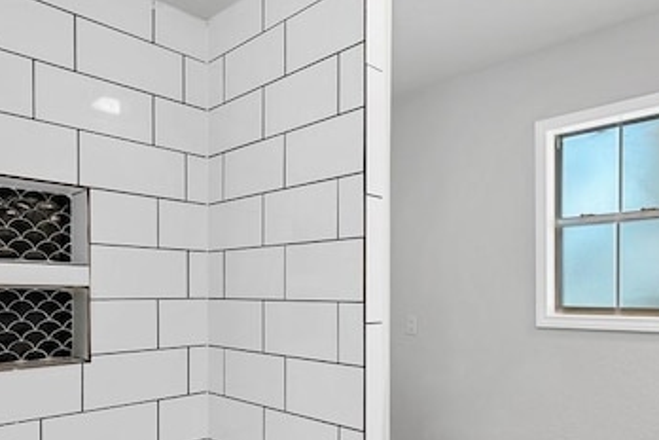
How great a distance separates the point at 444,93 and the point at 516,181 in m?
0.68

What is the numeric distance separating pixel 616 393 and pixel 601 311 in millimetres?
367

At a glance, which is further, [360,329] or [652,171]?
[652,171]

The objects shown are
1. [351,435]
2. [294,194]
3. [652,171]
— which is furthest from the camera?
[652,171]

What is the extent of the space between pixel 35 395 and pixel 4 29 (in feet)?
3.43

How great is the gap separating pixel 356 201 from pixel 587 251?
140 centimetres

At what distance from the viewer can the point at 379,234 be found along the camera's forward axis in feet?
4.91

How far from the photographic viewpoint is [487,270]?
257 centimetres

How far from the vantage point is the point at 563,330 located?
7.32ft

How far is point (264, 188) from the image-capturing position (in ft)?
5.81

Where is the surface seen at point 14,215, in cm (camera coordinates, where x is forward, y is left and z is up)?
(166, 92, 0)

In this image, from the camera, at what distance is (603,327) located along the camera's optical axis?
82.5 inches

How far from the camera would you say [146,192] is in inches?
73.0

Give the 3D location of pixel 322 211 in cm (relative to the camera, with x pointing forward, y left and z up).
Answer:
(158, 1, 2)

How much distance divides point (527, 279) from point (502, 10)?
117 cm

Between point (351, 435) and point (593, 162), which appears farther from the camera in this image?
point (593, 162)

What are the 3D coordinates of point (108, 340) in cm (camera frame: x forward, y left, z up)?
(171, 69, -39)

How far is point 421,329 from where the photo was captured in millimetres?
2863

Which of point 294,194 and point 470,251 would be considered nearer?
point 294,194

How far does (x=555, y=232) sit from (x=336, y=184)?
1.38 meters

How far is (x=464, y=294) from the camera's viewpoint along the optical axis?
266 cm

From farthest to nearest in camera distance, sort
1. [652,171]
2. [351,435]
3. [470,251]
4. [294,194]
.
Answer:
[470,251] > [652,171] > [294,194] > [351,435]

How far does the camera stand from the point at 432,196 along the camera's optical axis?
114 inches
